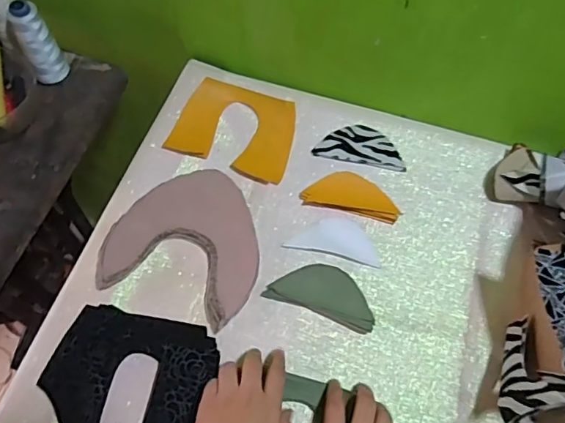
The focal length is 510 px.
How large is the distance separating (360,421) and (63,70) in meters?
0.570

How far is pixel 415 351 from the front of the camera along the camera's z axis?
53.5 cm

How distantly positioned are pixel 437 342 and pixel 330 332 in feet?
0.369

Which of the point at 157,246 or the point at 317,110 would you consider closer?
the point at 157,246

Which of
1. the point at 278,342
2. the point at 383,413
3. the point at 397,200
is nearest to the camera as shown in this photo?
the point at 383,413

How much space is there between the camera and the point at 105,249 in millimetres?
551

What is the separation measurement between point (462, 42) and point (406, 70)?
79 millimetres

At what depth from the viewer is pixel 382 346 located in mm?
540

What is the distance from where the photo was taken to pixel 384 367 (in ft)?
1.740

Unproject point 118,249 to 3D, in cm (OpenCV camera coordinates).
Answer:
(-17.8, 4.2, 55.6)

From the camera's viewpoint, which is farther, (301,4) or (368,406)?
(301,4)

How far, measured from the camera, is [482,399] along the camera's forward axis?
0.514m

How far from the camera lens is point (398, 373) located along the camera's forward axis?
526mm

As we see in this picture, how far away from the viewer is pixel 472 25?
52.6cm

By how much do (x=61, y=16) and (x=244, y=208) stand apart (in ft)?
1.318

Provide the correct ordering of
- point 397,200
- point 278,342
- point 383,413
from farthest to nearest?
point 397,200, point 278,342, point 383,413

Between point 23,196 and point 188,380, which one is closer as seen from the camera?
point 188,380

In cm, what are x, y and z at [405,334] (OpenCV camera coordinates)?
(13.1, 13.2, 54.4)

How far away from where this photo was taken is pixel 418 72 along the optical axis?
61.2 cm

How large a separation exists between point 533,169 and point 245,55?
0.383 m

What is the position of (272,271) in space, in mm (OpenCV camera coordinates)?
(-11, 67, 568)

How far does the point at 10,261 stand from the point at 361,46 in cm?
47.5

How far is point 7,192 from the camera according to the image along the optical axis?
0.618 m
